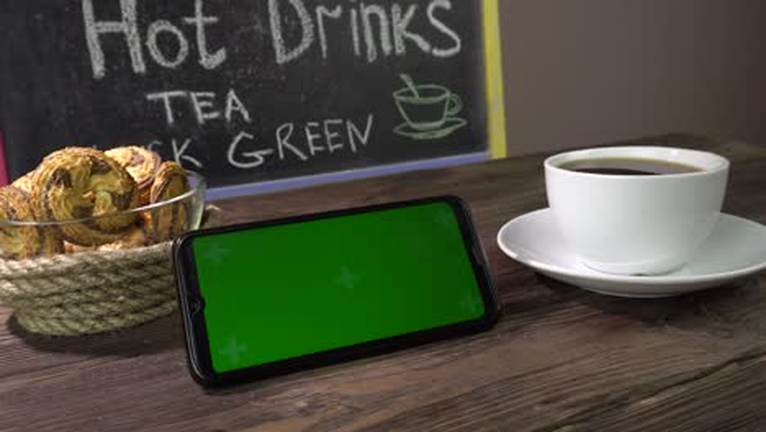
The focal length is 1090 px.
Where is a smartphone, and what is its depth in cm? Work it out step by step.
Pixel: (328, 288)
Edges: (184, 311), (485, 262)
Span in the image = √((485 - 184)² + (311 - 262)²) = 305 px
Physical span ≈ 15.5 cm
Depth = focal length · physical span / span in the image = 1090 · 15.5 / 305 = 55.4 cm
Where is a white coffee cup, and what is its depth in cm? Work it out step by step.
Pixel: (635, 208)
Edges: (554, 211), (722, 203)
Span in the image = √((722 - 554)² + (211 - 203)²) = 168 px
Physical span ≈ 9.0 cm
Depth = focal length · physical span / span in the image = 1090 · 9.0 / 168 = 58.4 cm
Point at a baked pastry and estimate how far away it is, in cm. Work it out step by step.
Pixel: (85, 195)
Edges: (40, 166), (131, 226)
Span in the image = √((131 - 40)² + (226 - 166)²) = 109 px
Physical span ≈ 5.9 cm
Depth = focal length · physical span / span in the image = 1090 · 5.9 / 109 = 59.0 cm
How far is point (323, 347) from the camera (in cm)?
53.3
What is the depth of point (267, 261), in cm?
54.9
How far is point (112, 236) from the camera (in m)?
0.582
